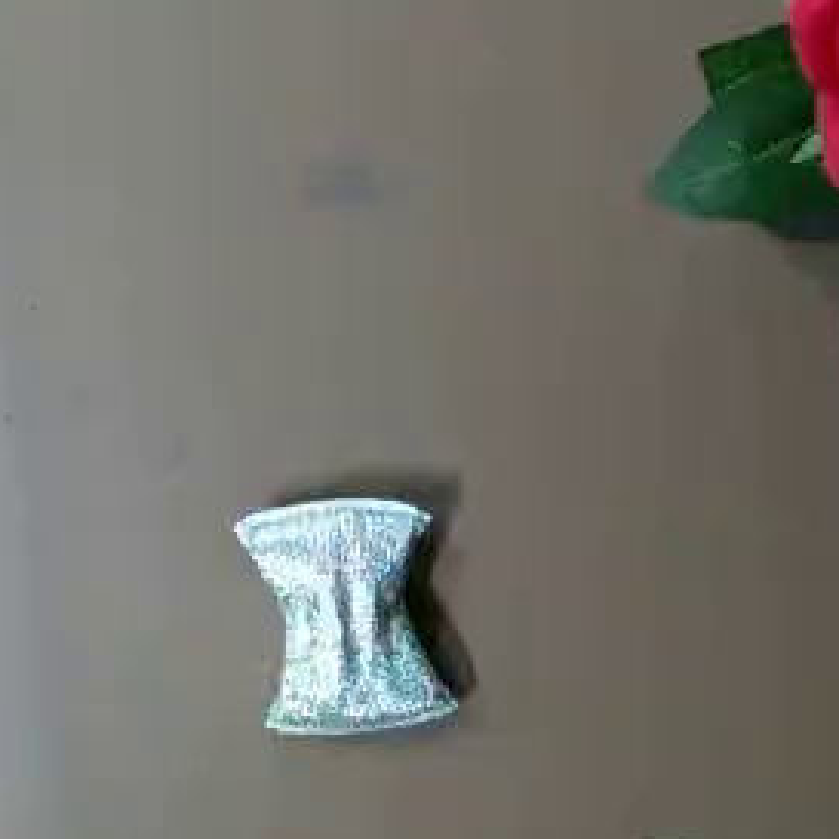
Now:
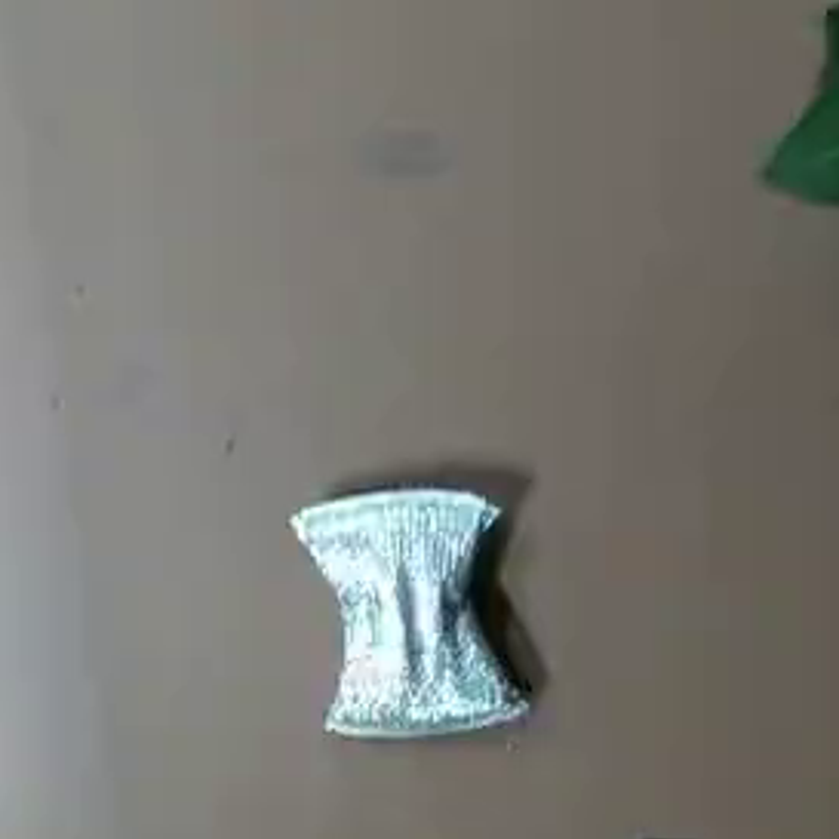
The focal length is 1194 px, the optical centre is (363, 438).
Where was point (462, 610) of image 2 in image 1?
[396, 612]
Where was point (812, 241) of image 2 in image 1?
[718, 264]
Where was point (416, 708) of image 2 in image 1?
[352, 707]
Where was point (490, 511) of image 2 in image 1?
[422, 518]
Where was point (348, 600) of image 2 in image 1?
[289, 604]
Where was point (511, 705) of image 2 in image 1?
[443, 703]
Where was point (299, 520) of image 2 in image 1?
[242, 527]
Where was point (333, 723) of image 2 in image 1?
[273, 722]
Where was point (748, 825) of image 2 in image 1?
[668, 814]
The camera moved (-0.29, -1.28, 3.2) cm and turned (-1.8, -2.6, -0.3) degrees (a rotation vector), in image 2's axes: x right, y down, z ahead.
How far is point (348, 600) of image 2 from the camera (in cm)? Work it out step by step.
Same point in image 1: (289, 604)
Lens distortion: small
Corrected for the turn = (289, 604) rotated by (1.8, 2.6, 0.3) degrees = (343, 565)
Parallax in y = 565 - 600 = -35 px
Pixels from centre = 565 - 438 = 127 px
Depth = (focal length × move down - pixels from centre × move ahead) / parallax = (1194 × (-1.28) - 127 × 3.2) / (-35) = (-1528.32 - 406.4) / (-35) = -1934.72 / (-35) = 55.3 cm
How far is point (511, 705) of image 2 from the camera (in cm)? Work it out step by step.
Same point in image 1: (443, 703)
Lens distortion: small
Corrected for the turn = (443, 703) rotated by (1.8, 2.6, 0.3) degrees = (496, 665)
Parallax in y = 665 - 705 = -40 px
Pixels from centre = 665 - 438 = 227 px
Depth = (focal length × move down - pixels from centre × move ahead) / parallax = (1194 × (-1.28) - 227 × 3.2) / (-40) = (-1528.32 - 726.4) / (-40) = -2254.72 / (-40) = 56.4 cm
